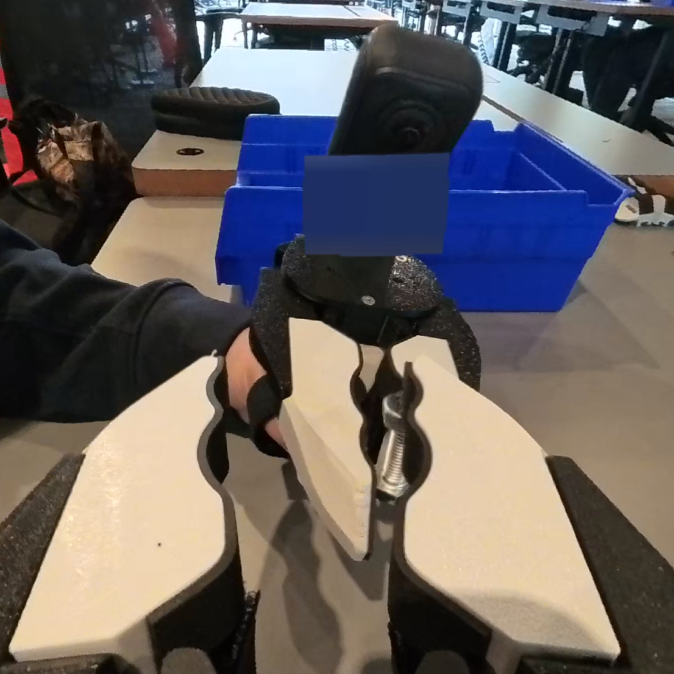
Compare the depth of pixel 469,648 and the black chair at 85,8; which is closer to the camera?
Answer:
pixel 469,648
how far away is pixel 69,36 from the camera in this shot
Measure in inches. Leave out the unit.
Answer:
47.8
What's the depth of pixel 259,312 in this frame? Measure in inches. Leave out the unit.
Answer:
7.6
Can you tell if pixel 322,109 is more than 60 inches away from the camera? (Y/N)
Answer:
N
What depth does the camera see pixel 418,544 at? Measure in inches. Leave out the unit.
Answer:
2.8
